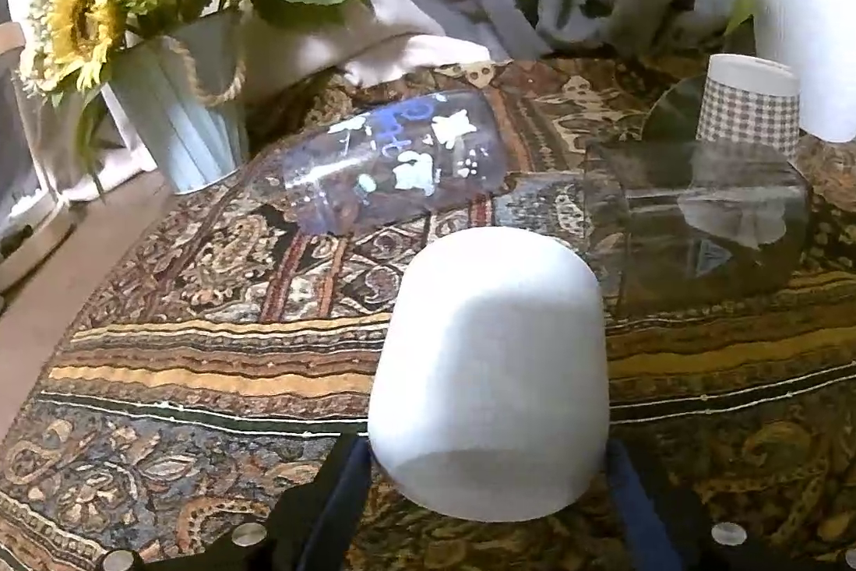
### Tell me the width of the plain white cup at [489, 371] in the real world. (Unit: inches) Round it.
approximately 2in

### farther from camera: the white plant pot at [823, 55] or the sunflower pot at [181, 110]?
the sunflower pot

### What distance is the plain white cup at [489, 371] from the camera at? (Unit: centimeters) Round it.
approximately 11cm

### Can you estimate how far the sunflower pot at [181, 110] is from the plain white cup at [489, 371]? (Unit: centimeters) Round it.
approximately 42cm

